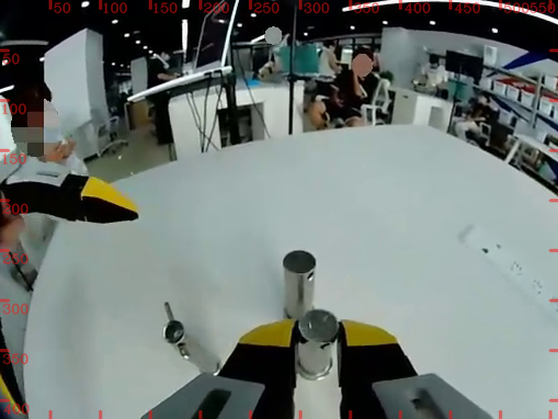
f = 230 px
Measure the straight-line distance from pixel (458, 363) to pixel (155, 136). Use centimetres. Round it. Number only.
424
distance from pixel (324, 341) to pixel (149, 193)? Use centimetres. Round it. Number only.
36
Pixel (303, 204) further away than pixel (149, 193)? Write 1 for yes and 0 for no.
0
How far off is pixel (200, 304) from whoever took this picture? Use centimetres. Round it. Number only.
18
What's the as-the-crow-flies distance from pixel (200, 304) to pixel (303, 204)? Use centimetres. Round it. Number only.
18
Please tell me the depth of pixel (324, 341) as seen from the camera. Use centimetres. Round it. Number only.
9
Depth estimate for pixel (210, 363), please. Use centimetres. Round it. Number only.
12
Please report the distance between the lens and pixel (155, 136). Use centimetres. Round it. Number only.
343
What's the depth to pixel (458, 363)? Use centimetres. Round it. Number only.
11
